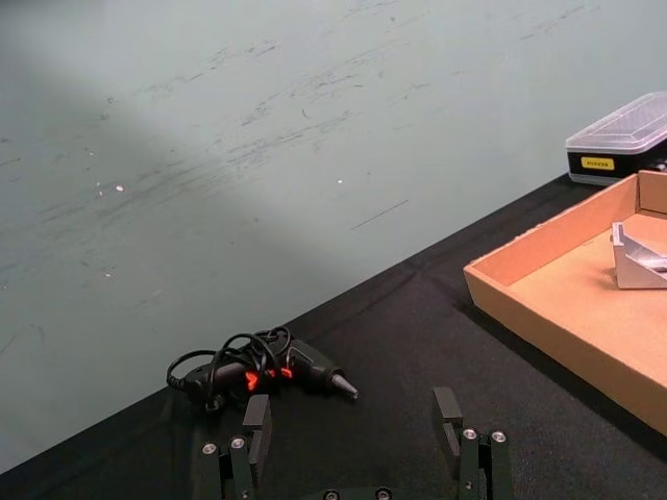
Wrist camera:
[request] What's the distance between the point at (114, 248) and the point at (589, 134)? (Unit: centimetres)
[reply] ~66.8 centimetres
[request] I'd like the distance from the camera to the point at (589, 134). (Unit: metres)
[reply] ~0.472 metres
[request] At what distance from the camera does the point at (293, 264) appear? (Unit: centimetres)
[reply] ~72.6 centimetres
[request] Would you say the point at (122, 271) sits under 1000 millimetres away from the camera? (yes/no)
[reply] Yes
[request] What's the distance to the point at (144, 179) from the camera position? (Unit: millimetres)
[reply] ~615 millimetres
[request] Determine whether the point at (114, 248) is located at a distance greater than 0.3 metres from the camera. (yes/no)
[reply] Yes
